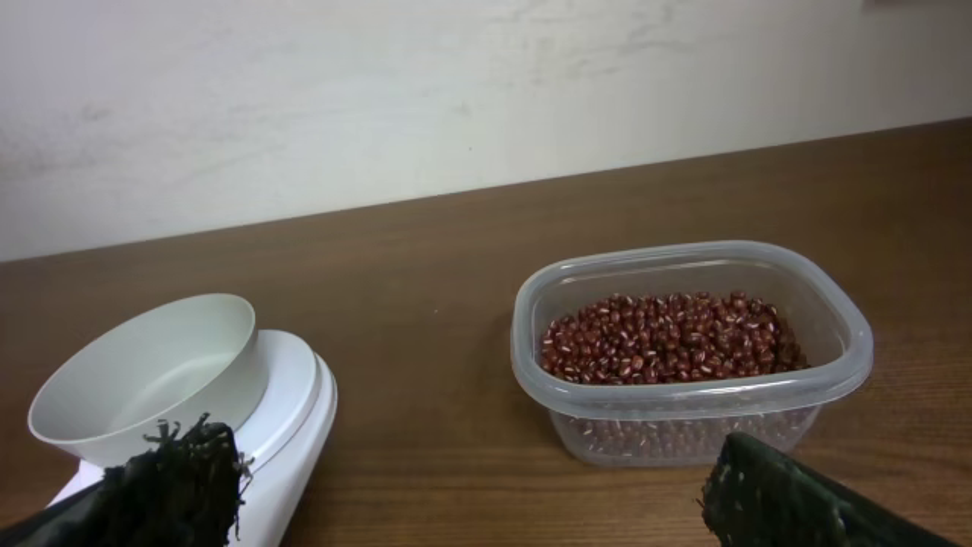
Prompt: How far do the arm's fingertips sit from the bean container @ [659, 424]? Reply in plain English.
Response: My estimate: 6.0 in.

Prompt: Please say if the smooth white plastic scale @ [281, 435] is on the left or right of the tool. Reply in plain English.
Response: Confirmed: left.

Prompt: I want to know how far the smooth white plastic scale is from the camera. Reply in plain English.
Response: Close to 10.9 in.

